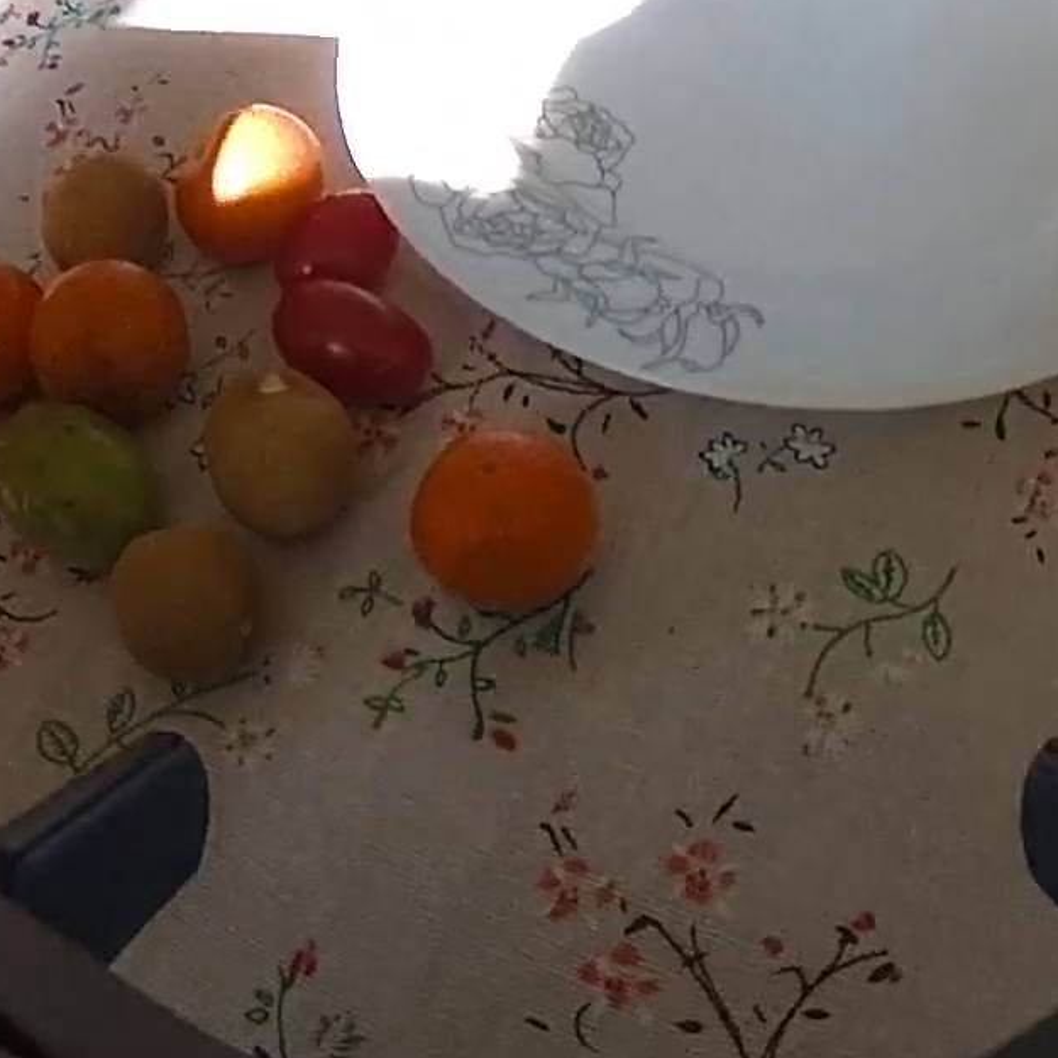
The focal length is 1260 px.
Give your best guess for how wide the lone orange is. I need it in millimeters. around 30 mm
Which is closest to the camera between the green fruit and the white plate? the green fruit
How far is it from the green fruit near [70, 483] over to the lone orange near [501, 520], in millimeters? around 78 mm
